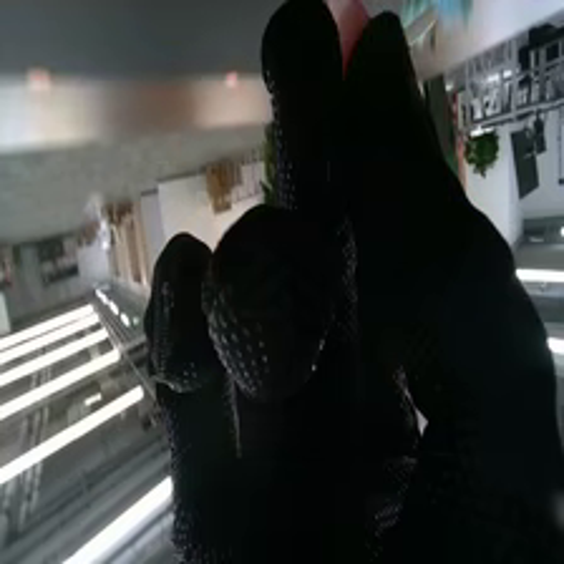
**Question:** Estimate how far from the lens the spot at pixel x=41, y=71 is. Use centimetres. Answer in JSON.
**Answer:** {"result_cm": 16.4}

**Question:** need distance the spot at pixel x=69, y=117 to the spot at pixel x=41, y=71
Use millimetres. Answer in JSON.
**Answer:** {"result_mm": 60}

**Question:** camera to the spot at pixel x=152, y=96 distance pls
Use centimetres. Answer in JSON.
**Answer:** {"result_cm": 23.2}

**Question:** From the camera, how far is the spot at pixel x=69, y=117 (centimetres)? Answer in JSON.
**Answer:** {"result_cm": 21.8}

